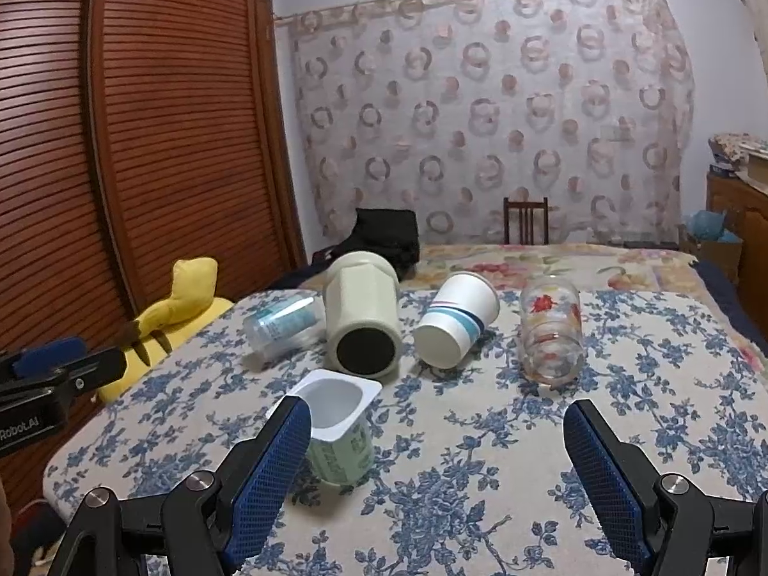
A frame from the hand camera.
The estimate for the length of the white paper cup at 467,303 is ten centimetres.
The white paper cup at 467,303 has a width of six centimetres.
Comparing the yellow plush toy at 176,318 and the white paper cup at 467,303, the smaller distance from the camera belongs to the white paper cup.
